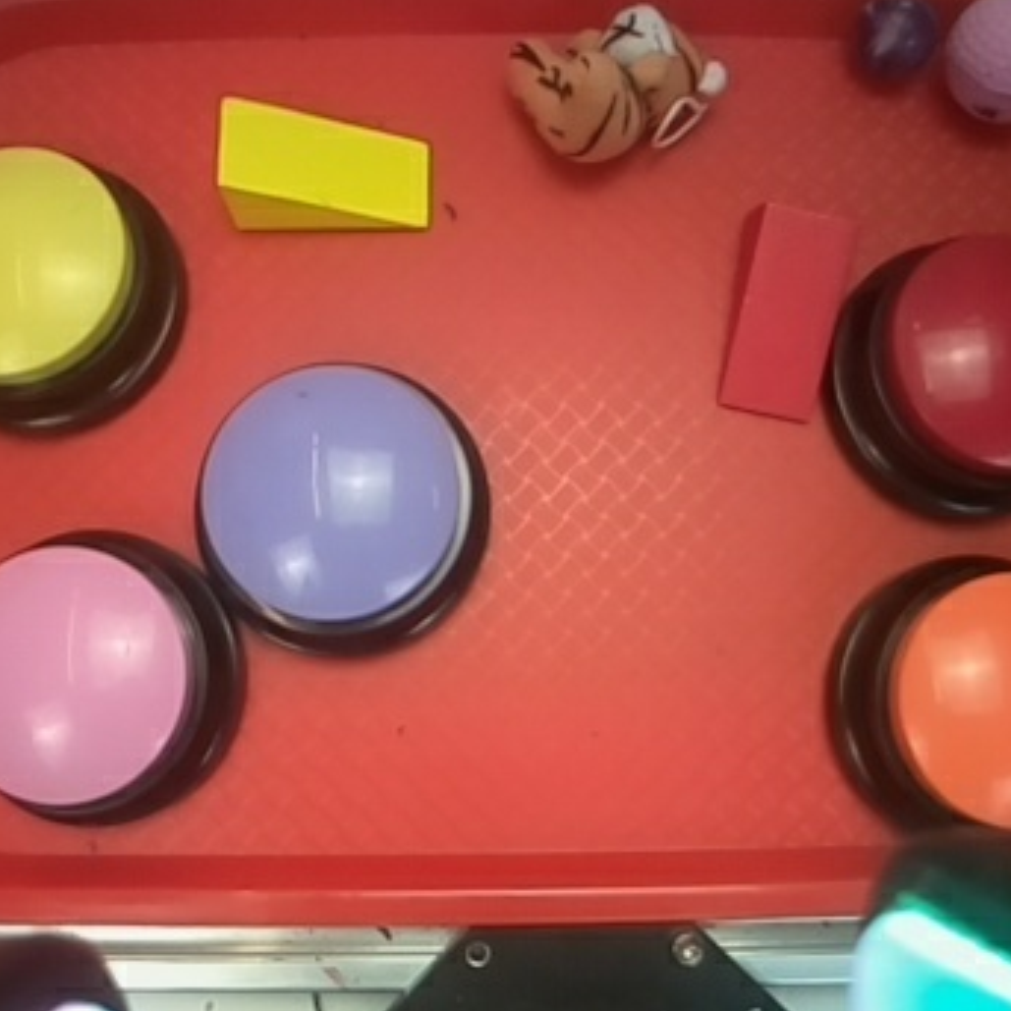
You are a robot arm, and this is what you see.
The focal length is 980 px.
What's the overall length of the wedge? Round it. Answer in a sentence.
The longest measurement of the wedge is around 6 centimeters.
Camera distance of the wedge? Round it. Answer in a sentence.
The range from the camera to the wedge is 28 centimeters.
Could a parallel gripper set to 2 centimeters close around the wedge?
no
